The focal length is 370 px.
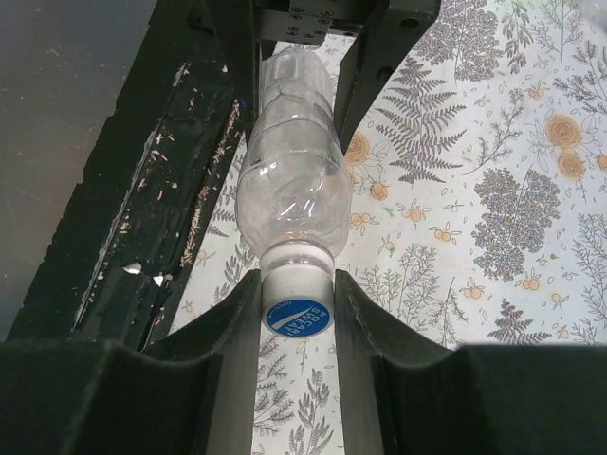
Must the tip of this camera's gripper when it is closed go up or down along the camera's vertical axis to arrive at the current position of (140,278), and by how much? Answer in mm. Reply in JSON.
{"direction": "down", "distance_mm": 26}

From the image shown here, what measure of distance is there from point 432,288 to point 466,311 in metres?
0.037

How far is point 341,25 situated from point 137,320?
11.96 inches

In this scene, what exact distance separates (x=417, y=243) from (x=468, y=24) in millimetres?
282

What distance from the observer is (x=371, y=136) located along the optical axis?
39.9cm

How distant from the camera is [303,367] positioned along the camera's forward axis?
1.108 feet

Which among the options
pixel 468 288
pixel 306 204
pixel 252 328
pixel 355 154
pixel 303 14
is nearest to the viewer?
pixel 252 328

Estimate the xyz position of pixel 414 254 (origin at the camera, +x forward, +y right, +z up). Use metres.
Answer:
(0.367, 0.109, -0.023)

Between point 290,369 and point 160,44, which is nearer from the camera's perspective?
point 290,369

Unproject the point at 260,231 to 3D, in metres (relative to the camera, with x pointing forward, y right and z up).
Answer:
(0.166, -0.019, 0.000)

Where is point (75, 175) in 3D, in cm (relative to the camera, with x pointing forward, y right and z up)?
(37.9, -23.5, 5.7)

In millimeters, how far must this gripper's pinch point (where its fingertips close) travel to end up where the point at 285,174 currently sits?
49

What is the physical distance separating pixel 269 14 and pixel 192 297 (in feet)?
0.827

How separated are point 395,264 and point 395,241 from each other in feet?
0.078

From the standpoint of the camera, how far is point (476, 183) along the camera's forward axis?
388 millimetres

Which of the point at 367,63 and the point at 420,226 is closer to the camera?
the point at 367,63

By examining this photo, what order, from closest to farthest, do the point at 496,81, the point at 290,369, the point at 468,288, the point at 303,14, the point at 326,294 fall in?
the point at 326,294
the point at 303,14
the point at 290,369
the point at 468,288
the point at 496,81

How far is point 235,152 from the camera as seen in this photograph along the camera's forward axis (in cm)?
40.2

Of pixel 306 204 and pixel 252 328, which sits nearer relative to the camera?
pixel 252 328

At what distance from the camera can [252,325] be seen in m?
0.090

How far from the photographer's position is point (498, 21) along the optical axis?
1.455ft

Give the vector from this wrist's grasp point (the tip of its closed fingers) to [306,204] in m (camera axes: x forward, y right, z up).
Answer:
(0.015, 0.003, 0.031)

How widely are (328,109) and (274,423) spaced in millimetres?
264

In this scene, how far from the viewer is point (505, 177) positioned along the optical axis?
0.391 meters

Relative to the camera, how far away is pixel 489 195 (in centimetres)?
38.5

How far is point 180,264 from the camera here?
1.204 ft

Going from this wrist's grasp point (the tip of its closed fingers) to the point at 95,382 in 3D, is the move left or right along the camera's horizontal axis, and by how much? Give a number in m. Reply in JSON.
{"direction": "left", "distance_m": 0.017}
